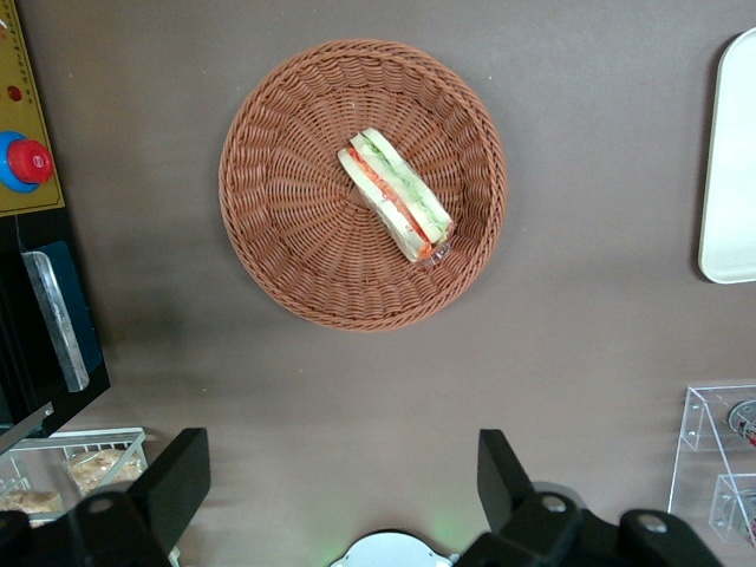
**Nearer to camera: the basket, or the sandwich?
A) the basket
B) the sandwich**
B

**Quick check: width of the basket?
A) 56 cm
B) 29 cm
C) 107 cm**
B

